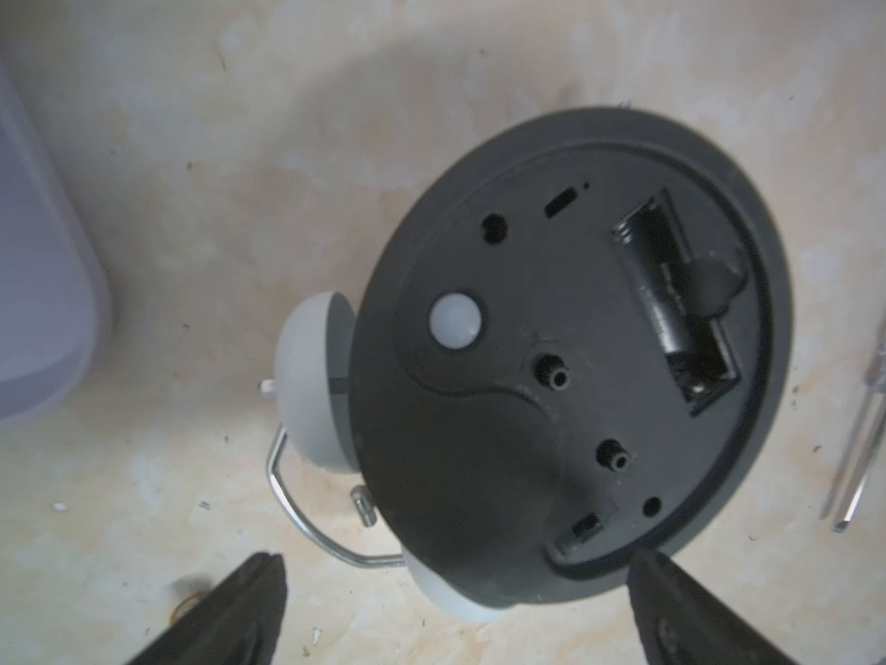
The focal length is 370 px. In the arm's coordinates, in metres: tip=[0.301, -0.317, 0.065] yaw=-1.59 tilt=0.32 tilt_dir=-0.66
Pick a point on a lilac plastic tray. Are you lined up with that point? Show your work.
Lilac plastic tray: at (3, 292)
Going straight down, the gripper lands at: (444, 560)
Offset right in the image ~ -0.116 m
Offset up in the image ~ 0.063 m
Image right, in the arm's axes = (cos(yaw), sin(yaw)) = (cos(-1.59), sin(-1.59)) = (-0.019, -1.000)
Image up, in the arm's axes = (-sin(yaw), cos(yaw)) = (1.000, -0.019)
Move = offset right * image right + offset up * image up = -0.116 * (-0.019, -1.000) + 0.063 * (1.000, -0.019) = (0.065, 0.115) m
New position = tip + move = (0.301, -0.317) + (0.065, 0.115) = (0.366, -0.202) m
Length of the move = sqrt(0.065**2 + 0.115**2) = 0.132 m
Lined up (within 0.02 m)? 0.132 >= 0.02, so no
